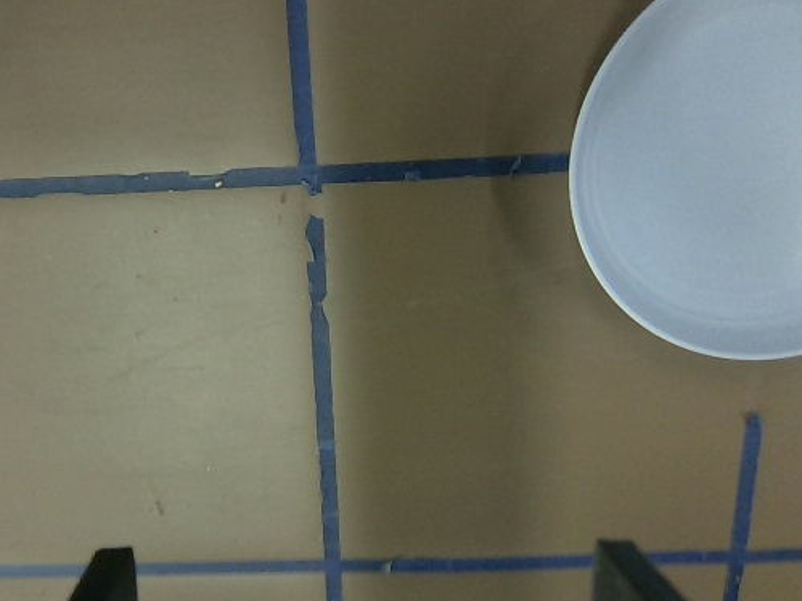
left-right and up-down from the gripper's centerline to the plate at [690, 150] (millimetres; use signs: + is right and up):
(180, 104)
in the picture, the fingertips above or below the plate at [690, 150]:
below
